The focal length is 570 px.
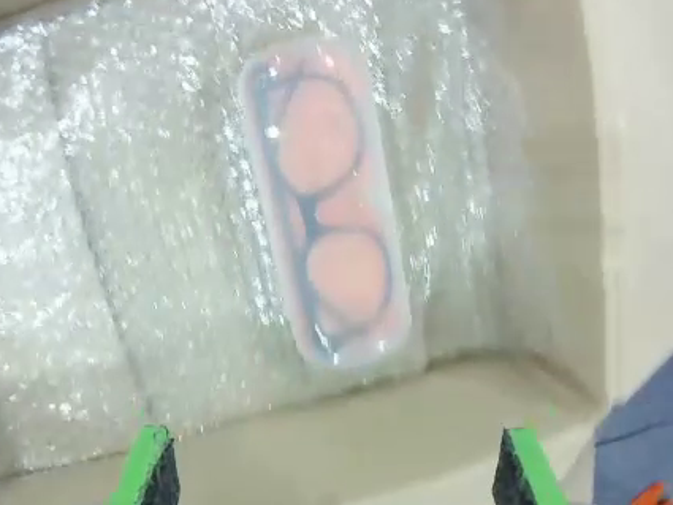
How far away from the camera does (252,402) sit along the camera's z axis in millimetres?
314

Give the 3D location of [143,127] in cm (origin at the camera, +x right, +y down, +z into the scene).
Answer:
(-9.5, -6.2, 26.7)

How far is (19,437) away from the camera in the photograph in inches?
11.25

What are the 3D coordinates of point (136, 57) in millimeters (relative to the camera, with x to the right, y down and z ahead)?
(-97, -96, 257)

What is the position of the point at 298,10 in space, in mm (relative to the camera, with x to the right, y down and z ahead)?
(-19, -120, 267)

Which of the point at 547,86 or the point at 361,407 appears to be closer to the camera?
the point at 547,86

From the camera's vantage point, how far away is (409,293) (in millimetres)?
303

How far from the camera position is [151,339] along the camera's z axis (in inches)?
11.53

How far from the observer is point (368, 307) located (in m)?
0.283

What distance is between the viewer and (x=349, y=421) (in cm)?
29.6

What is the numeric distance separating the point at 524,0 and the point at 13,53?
24.6 cm

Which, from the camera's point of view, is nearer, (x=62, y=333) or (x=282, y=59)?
(x=282, y=59)

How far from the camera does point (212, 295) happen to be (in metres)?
0.294

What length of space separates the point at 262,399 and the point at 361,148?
15.1cm

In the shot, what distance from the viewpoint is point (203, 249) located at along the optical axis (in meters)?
0.287

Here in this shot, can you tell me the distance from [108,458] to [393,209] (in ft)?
0.700

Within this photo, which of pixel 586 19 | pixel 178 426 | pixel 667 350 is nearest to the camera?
pixel 586 19

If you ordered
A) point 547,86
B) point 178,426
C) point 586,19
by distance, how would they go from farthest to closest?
point 178,426, point 547,86, point 586,19

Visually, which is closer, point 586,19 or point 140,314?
point 586,19

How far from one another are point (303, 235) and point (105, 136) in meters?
0.110

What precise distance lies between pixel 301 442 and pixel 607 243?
180mm

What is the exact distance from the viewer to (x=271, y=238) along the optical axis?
268 millimetres

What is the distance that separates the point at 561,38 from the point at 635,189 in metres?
0.075
